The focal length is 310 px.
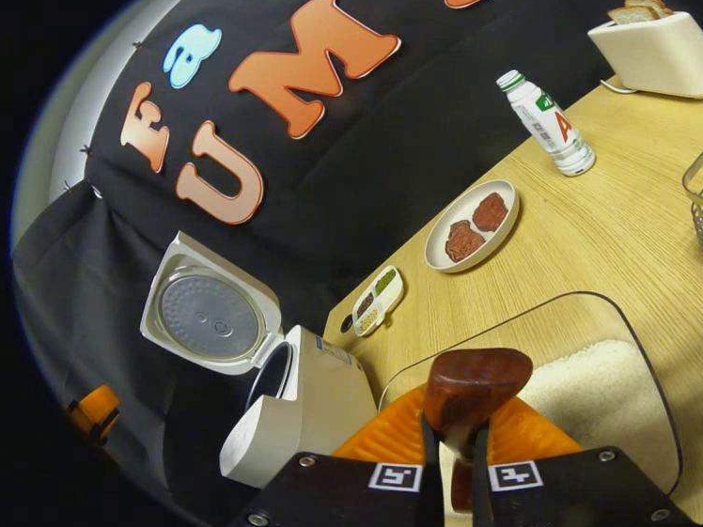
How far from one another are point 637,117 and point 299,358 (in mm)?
655

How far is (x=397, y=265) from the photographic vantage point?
73.1cm

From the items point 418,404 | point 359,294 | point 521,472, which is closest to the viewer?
point 521,472

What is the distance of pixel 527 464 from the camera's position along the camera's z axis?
0.191 ft

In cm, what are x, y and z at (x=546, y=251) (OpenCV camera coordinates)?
(24.3, -1.6, 32.4)

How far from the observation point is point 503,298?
34.9 cm

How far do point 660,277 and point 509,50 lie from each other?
2.092 feet

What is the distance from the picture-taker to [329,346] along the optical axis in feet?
1.514

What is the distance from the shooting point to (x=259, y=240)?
958 mm

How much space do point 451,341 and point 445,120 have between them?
0.547 meters

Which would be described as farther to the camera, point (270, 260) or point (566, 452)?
point (270, 260)

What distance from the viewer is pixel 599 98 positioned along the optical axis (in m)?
0.377

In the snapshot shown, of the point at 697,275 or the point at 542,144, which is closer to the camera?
the point at 697,275

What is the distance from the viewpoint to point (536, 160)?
46.6 cm

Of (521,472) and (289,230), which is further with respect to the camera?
(289,230)

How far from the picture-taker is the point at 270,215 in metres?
0.885

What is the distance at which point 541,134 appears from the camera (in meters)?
0.314

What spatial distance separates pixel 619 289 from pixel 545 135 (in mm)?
257

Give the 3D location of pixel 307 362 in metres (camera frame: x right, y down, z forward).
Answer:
(-0.065, 0.143, 0.378)

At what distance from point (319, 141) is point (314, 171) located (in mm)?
93

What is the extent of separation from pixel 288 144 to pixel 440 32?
47.7 centimetres

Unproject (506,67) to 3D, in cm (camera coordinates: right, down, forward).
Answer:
(30.2, -50.7, 47.9)

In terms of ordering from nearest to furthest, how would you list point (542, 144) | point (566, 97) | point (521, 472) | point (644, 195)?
1. point (521, 472)
2. point (644, 195)
3. point (542, 144)
4. point (566, 97)
